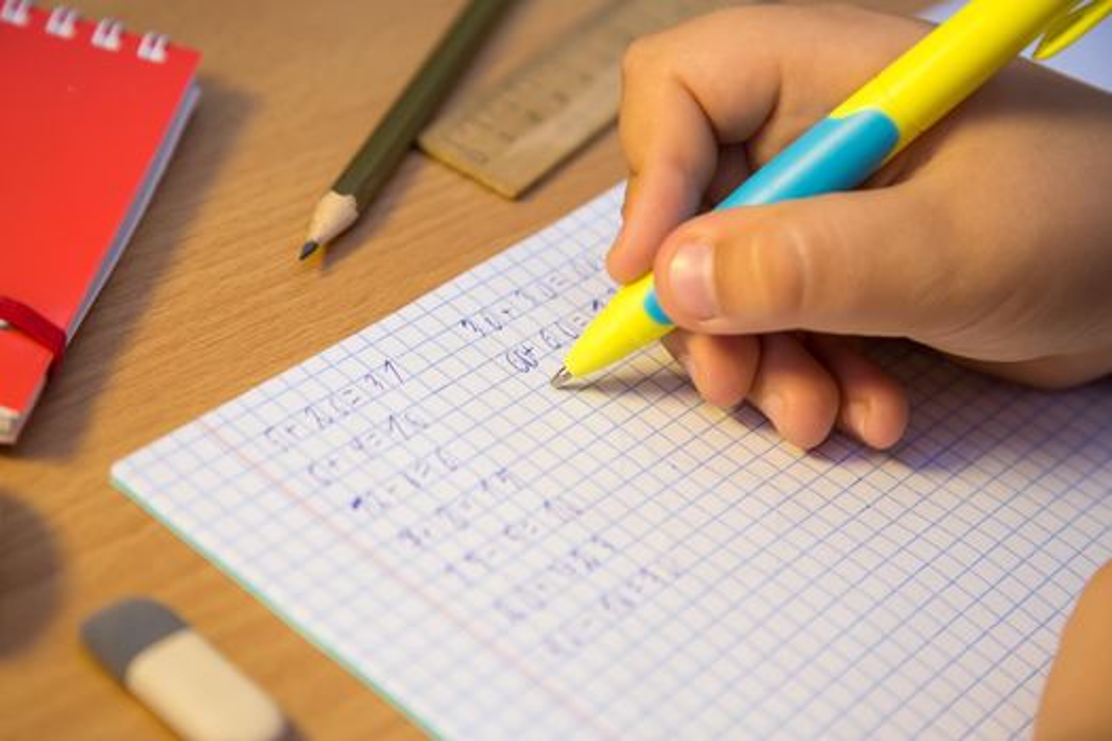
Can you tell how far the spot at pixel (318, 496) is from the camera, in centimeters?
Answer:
Around 28.7 cm.
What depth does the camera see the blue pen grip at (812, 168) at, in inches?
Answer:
Roughly 11.6 in from the viewpoint.
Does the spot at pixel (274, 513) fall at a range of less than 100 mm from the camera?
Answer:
no
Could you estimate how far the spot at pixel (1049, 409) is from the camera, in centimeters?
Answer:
It's 32.8 cm away.
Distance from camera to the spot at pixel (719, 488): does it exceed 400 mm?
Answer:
no
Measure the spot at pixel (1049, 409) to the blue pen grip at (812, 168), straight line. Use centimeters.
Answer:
approx 6.3 cm
